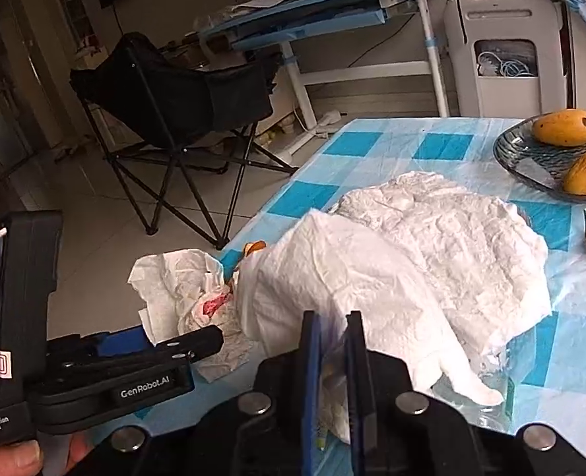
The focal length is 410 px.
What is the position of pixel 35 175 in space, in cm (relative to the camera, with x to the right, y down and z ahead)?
(-255.1, -58.8, 337.7)

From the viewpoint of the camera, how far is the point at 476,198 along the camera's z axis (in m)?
0.216

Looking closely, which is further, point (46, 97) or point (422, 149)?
point (46, 97)

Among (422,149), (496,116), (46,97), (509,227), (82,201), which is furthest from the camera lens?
(46,97)

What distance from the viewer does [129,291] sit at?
1.184 m

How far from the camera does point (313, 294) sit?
13.5 centimetres

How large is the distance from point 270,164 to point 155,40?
1321mm

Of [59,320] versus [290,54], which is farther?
[290,54]

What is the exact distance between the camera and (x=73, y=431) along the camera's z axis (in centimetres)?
13.5

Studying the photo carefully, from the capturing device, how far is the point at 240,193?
1.418 m

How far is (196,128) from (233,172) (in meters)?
0.529

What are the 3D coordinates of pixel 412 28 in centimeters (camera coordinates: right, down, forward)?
(40.3, -73.5, 123.8)

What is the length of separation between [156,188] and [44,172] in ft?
7.967

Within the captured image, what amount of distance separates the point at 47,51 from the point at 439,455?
4.263 meters

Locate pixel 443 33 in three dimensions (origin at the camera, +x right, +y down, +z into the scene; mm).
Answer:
(458, -639, 1085)

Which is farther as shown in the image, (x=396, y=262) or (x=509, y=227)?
(x=509, y=227)

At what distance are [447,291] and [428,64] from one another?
1189mm

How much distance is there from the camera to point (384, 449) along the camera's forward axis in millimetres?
70

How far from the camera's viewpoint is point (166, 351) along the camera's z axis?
17.7 centimetres

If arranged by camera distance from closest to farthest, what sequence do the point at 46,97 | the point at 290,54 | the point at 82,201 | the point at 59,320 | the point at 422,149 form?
the point at 422,149 < the point at 59,320 < the point at 290,54 < the point at 82,201 < the point at 46,97

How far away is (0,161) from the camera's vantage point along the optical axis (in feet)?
12.394

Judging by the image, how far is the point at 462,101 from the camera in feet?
3.743

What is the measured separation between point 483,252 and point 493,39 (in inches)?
42.07
